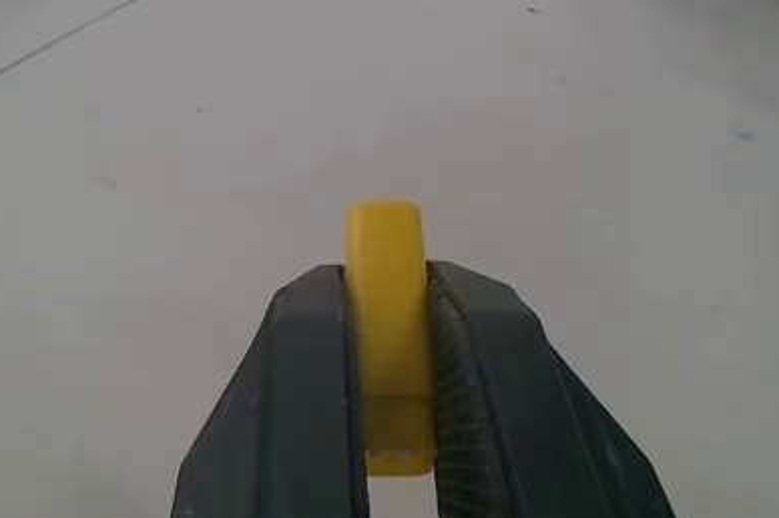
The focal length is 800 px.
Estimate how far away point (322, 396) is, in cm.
6.9
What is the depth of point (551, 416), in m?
0.07
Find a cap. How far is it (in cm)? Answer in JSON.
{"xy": [388, 292], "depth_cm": 9.1}
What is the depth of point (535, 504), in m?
0.06
